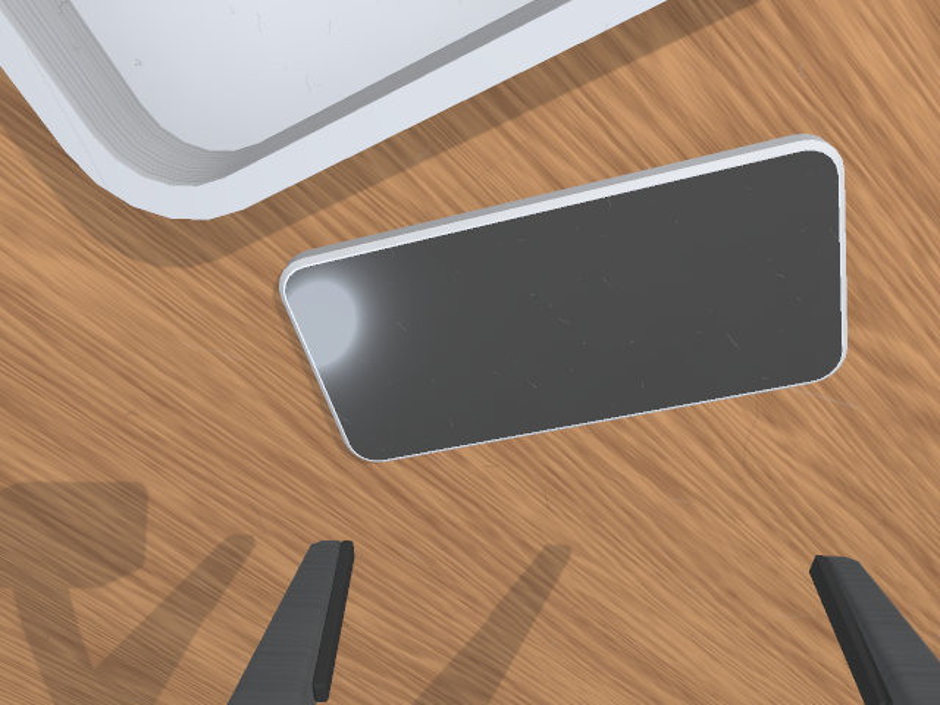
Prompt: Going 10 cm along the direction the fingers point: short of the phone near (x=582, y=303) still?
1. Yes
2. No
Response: 2

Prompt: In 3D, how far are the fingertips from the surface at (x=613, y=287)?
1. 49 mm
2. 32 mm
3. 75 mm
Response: 3

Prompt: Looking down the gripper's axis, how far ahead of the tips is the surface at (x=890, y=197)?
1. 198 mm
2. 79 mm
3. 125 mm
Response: 2

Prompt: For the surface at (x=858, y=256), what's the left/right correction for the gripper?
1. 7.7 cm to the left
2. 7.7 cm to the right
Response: 2

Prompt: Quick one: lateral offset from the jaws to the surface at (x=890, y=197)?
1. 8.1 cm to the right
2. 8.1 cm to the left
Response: 1

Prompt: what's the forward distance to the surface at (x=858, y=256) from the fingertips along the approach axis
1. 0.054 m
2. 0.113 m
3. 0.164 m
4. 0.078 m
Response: 4

